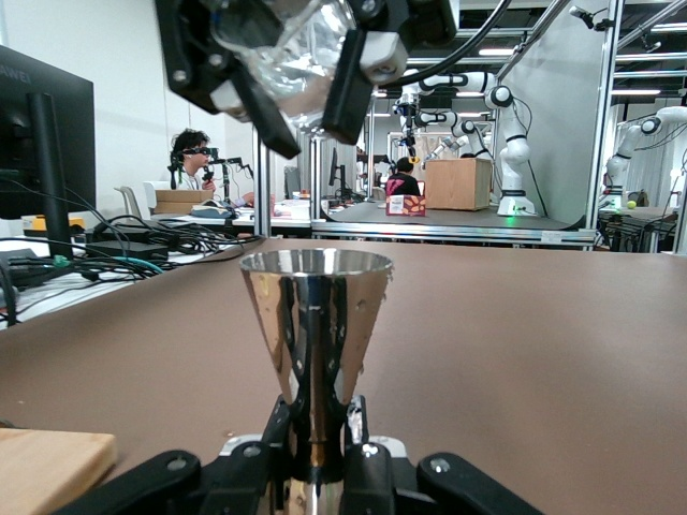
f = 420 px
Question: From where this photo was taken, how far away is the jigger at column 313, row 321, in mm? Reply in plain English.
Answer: The jigger at column 313, row 321 lies at roughly 106 millimetres from the camera.

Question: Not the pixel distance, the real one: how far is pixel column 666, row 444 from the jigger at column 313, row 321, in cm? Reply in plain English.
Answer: The 3D distance between pixel column 666, row 444 and the jigger at column 313, row 321 comes to 31.6 centimetres.

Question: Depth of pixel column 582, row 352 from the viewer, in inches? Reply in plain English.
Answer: Seen from the camera, pixel column 582, row 352 lies at a depth of 17.7 inches.

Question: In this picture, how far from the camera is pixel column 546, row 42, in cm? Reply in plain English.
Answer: The camera is separated from pixel column 546, row 42 by 249.0 centimetres.

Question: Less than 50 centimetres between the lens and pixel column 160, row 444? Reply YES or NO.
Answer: YES

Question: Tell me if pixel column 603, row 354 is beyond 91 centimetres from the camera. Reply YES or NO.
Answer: NO

